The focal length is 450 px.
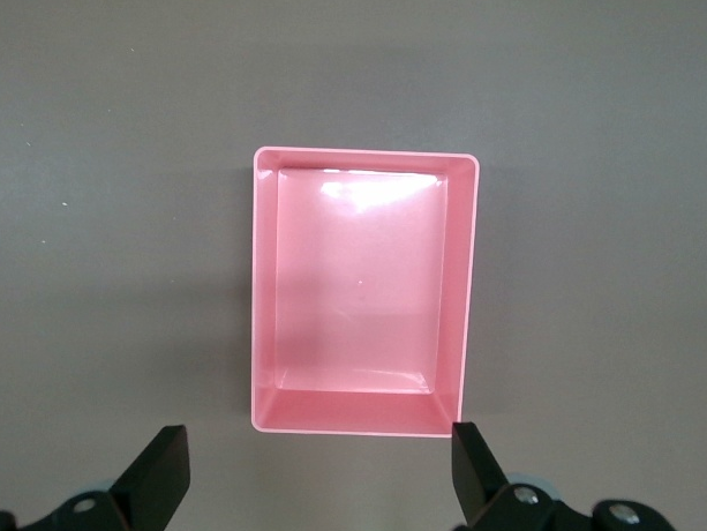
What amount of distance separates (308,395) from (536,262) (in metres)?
0.350

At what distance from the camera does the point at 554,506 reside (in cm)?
10.1

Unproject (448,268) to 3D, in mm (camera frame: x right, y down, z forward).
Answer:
(120, 4, 568)

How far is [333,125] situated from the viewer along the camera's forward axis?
562 mm

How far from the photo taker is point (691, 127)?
563mm

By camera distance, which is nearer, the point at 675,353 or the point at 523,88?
the point at 523,88

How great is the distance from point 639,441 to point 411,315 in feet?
1.218

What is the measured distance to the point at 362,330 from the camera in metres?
0.601

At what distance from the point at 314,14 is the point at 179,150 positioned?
0.238m

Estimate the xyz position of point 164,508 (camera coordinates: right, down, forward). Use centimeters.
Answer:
(-5.6, 7.2, 13.0)

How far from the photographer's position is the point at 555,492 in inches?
24.83

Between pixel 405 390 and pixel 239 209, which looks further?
pixel 405 390

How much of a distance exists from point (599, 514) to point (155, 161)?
1.939 ft

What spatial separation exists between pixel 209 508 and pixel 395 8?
71.3 centimetres

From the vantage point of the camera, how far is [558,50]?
0.550 m

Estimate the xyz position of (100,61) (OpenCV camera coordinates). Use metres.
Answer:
(-0.314, -0.253, 0.549)

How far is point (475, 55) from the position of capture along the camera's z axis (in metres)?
0.551

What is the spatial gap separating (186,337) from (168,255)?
0.112 meters

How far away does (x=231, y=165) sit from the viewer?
0.568 meters

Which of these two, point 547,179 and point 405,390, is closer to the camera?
point 547,179

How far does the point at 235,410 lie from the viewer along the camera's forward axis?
609 mm
